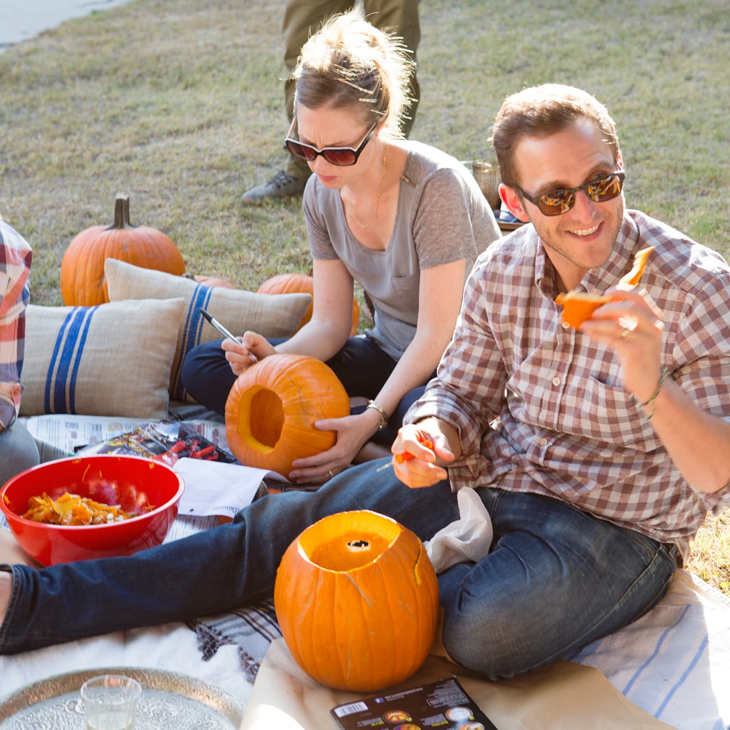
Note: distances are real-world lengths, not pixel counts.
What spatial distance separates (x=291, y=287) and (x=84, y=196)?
3.08 metres

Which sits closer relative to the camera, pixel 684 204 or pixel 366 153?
pixel 366 153

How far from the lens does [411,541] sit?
72.9 inches

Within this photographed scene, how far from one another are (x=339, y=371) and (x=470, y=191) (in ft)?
2.44

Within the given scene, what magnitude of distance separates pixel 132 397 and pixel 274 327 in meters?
0.58

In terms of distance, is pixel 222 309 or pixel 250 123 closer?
pixel 222 309

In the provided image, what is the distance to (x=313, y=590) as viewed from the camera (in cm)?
175

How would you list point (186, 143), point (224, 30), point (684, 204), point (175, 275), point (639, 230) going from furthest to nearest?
point (224, 30) → point (186, 143) → point (684, 204) → point (175, 275) → point (639, 230)

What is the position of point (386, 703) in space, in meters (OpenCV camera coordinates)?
(0.04, 0.66, 1.73)

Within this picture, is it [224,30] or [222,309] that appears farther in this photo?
[224,30]

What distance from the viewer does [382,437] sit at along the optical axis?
2.82 metres

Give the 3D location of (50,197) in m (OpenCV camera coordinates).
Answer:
(-2.19, -1.17, 6.18)

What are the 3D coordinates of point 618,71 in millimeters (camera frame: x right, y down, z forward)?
(2355, -2721, 8250)

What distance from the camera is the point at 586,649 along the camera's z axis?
192 cm

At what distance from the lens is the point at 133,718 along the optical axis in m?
1.43

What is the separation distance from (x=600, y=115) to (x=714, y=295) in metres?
0.43

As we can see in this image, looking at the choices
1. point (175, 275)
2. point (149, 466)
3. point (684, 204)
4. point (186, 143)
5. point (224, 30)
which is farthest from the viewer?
point (224, 30)

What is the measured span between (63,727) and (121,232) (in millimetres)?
2774

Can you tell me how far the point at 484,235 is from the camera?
277 cm

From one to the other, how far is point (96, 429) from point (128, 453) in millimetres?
302

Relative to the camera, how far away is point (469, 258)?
2.63m

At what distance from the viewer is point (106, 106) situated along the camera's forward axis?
26.5 ft

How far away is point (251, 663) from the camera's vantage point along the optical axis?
75.6 inches
